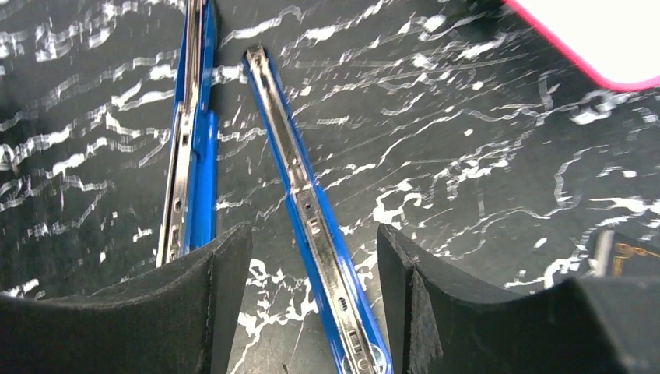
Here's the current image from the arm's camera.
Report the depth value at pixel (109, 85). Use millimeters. ~327 mm
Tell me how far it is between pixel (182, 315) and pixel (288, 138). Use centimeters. ~20.1 cm
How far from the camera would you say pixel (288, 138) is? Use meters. ~0.266 m
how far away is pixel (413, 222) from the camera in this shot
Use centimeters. ~26.1 cm
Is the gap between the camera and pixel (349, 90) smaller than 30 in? Yes
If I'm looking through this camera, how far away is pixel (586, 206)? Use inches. ~10.1 in
